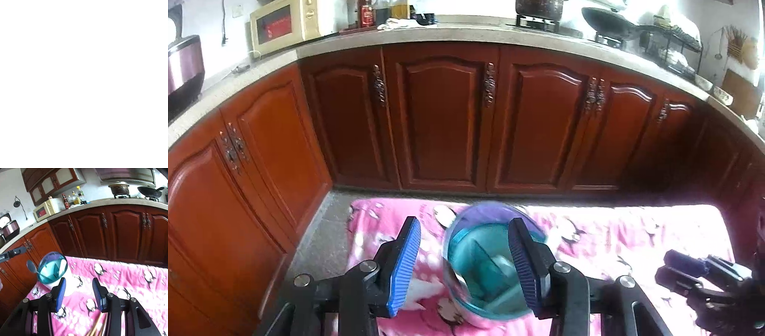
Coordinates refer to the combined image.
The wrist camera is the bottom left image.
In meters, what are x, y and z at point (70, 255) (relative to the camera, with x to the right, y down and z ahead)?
(-0.212, 0.065, 1.283)

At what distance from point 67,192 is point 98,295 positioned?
1600mm

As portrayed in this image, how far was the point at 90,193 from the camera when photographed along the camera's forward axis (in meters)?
1.039

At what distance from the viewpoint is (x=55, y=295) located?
0.075 m

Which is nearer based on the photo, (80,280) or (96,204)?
(80,280)

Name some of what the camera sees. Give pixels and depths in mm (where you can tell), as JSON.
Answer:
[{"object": "holder", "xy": [52, 270], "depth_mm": 296}, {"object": "metal spoon", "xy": [32, 266], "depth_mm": 221}, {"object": "rice cooker", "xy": [10, 228]}]

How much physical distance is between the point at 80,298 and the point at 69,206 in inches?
46.82

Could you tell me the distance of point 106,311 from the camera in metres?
0.064

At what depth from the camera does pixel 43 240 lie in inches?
38.87

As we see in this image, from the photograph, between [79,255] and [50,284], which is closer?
[50,284]

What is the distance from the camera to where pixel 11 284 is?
1.883ft

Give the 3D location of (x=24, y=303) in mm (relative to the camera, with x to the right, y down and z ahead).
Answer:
(-60, 51, 52)

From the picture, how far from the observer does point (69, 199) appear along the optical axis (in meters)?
1.010

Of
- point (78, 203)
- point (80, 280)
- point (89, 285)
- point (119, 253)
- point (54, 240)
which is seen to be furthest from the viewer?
point (54, 240)

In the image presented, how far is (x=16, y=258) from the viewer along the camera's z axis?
656 mm

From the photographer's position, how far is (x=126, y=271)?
24.2 cm

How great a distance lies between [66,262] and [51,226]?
1.013m
